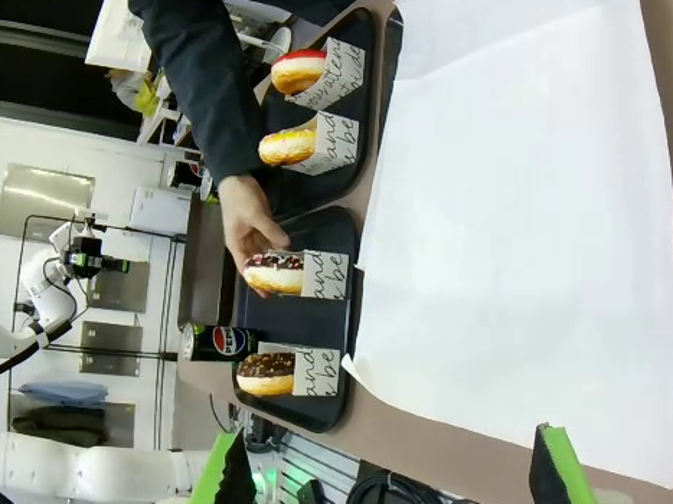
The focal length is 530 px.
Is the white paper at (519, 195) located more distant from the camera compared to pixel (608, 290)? Yes
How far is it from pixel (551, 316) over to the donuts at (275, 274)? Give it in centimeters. 31.0
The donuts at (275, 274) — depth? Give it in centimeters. 56.1
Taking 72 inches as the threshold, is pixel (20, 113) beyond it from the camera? Yes
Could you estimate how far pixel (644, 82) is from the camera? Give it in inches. 11.3
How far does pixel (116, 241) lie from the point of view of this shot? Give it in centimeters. 319.6
